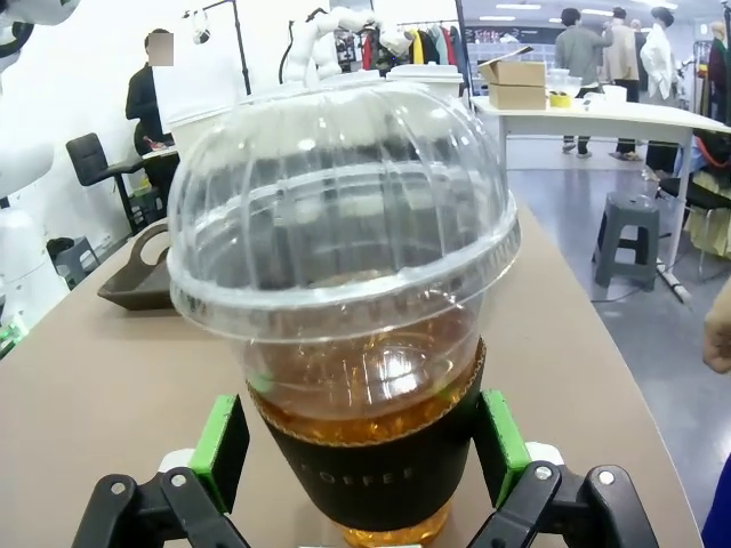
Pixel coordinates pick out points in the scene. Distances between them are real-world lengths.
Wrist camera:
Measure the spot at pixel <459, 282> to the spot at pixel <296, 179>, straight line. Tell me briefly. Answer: It's about 3.7 centimetres.
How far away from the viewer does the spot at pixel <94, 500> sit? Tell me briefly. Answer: It's 7.5 centimetres away.
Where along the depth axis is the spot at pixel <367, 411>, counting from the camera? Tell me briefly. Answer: 9.7 centimetres.
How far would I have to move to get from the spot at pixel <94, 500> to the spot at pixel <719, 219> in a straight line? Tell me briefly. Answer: Close to 266.3 centimetres.
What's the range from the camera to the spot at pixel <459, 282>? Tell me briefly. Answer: Close to 7.8 centimetres.
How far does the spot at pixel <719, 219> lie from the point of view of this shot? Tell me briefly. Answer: It's 171.3 centimetres away.
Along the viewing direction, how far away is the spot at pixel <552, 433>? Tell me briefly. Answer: About 20.3 centimetres.
